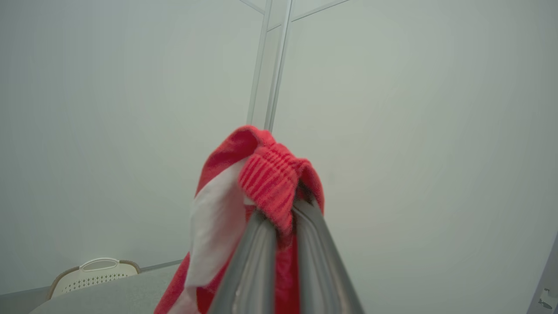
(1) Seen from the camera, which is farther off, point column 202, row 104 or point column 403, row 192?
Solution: point column 202, row 104
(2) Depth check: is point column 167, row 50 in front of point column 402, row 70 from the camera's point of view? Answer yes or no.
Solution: no
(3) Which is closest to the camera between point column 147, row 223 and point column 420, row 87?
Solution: point column 420, row 87
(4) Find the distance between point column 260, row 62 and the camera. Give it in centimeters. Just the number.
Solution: 105.5
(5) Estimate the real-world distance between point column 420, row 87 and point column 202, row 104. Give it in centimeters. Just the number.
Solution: 76.3
